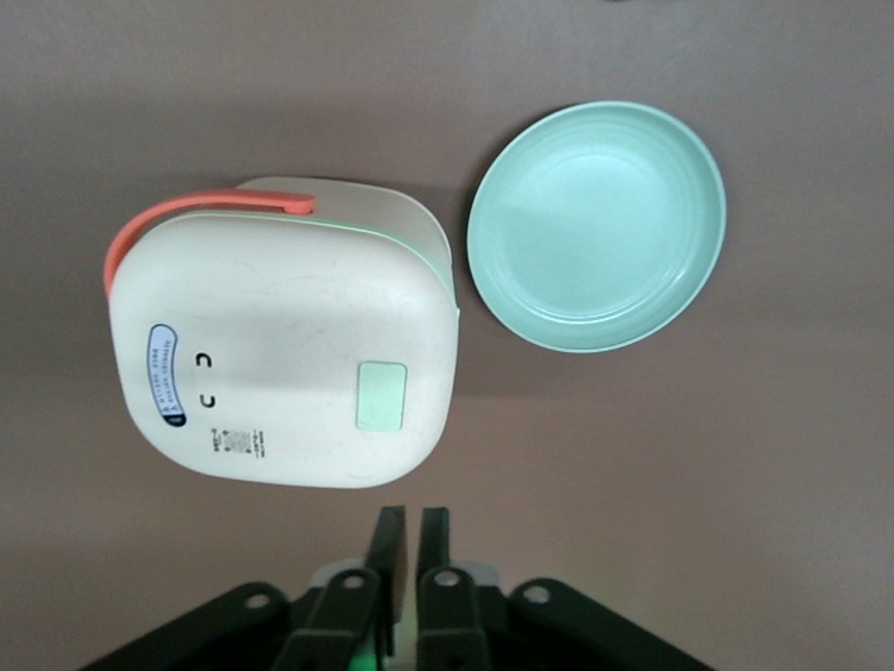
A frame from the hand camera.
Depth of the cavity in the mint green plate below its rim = 1.7 centimeters
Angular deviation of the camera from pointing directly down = 26 degrees
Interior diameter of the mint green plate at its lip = 19.0 centimeters
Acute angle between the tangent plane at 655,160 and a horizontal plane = 15 degrees
